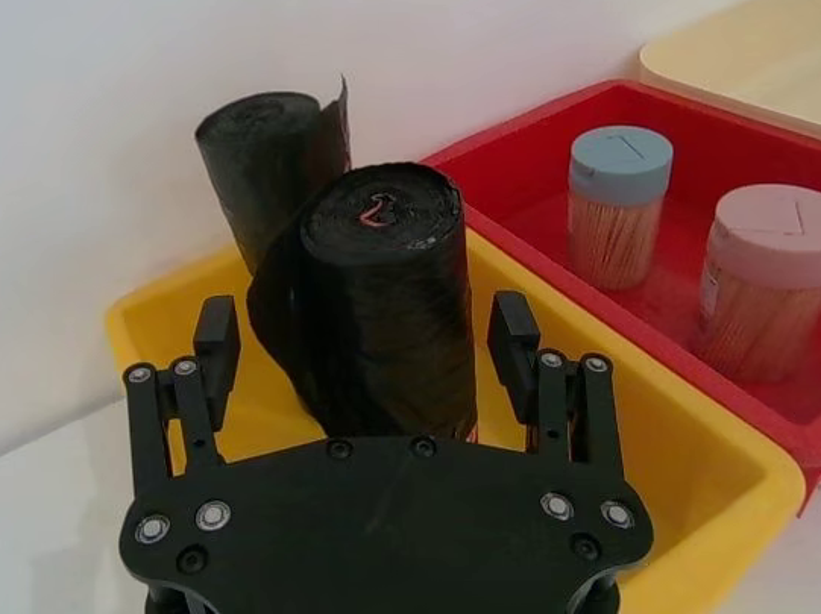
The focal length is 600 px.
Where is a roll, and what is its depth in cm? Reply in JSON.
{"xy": [273, 147], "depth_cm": 21.5}
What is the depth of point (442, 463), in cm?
11.2
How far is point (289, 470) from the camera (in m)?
0.111
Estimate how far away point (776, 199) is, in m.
0.261
